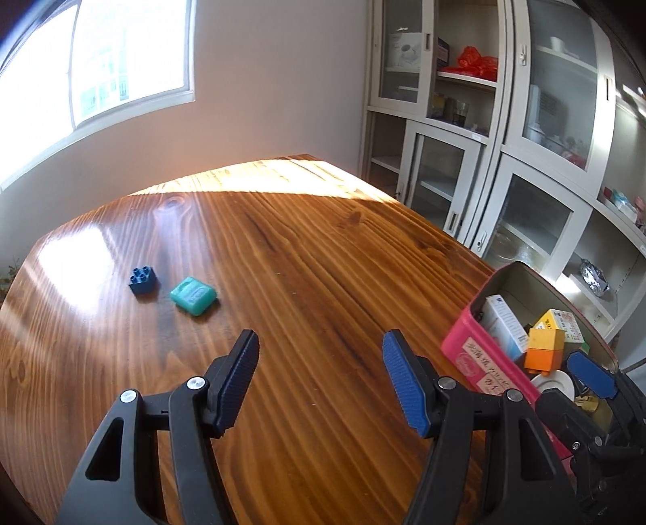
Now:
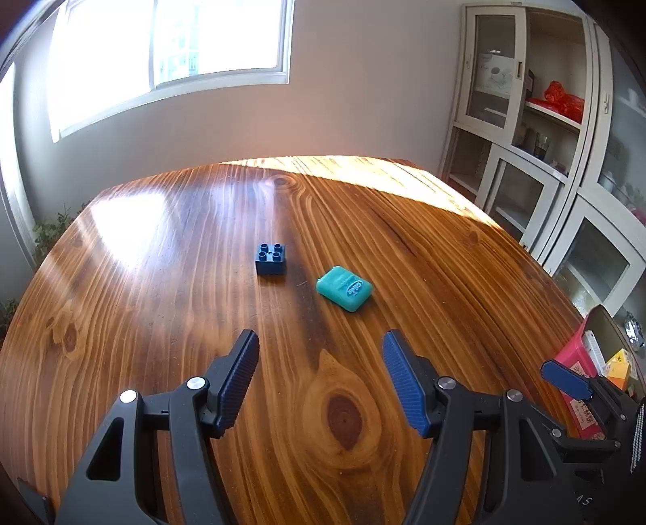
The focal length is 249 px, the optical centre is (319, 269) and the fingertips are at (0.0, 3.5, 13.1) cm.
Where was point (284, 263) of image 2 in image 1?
[153, 282]
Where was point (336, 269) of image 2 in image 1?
[187, 279]
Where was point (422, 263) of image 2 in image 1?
[280, 257]
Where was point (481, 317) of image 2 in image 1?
[339, 302]
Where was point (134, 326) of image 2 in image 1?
[57, 355]
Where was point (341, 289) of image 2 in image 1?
[185, 297]
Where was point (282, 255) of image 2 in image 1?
[148, 275]
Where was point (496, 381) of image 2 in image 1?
[350, 370]
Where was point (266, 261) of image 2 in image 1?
[136, 283]
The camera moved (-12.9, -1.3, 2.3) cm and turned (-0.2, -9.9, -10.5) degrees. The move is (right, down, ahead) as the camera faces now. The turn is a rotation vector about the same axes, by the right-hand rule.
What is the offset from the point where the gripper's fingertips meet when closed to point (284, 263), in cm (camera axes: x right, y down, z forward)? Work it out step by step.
Match in image 1: (153, 282)
Lens distortion: too large to triangulate
Estimated depth ≈ 28.4 cm
Right of the camera = (x - centre x) × depth / focal length = (284 - 319) × 28.4 / 249 = -4.0 cm
Down from the camera = (y - centre y) × depth / focal length = (263 - 269) × 28.4 / 249 = -0.7 cm
From the fingertips = (right, down, depth) - fingertips = (-4.0, -0.7, 28.4) - (0.0, 3.5, 13.1) = (-4.0, -4.2, 15.3) cm
Between the fingers? no
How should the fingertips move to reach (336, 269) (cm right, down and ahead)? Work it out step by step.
Match in image 1: (187, 279)
Lens distortion: too large to triangulate
Estimated depth ≈ 26.8 cm
Right of the camera = (x - centre x) × depth / focal length = (336 - 319) × 26.8 / 249 = 1.8 cm
Down from the camera = (y - centre y) × depth / focal length = (269 - 269) × 26.8 / 249 = 0.0 cm
From the fingertips = (right, down, depth) - fingertips = (1.8, 0.0, 26.8) - (0.0, 3.5, 13.1) = (1.8, -3.5, 13.7) cm
Between the fingers? no
